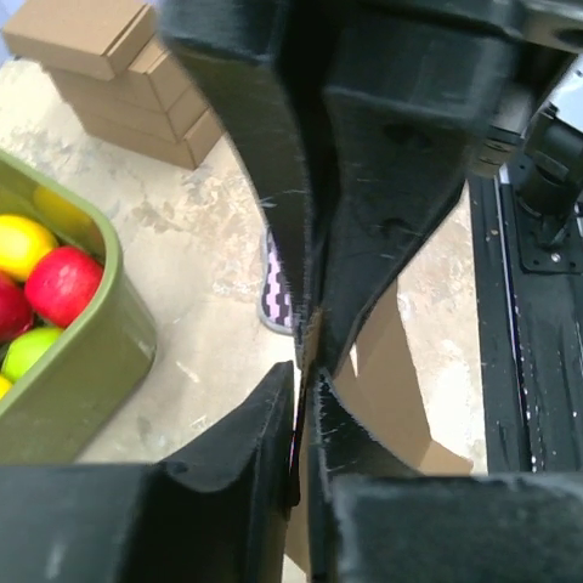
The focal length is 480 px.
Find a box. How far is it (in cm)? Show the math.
Position in the image: (90, 37)
Edges: (4, 40), (150, 40)
Span in pixels = 150 - 4 = 146 px
Actual span ≈ 14.6 cm
Distance from the camera = focal length × actual span / span in pixels = 480 × 14.6 / 146 = 48.0 cm
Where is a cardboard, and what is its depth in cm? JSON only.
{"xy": [154, 79], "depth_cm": 48.5}
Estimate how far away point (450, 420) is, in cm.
45.9
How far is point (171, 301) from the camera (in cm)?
52.4
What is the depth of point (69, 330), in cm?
32.4
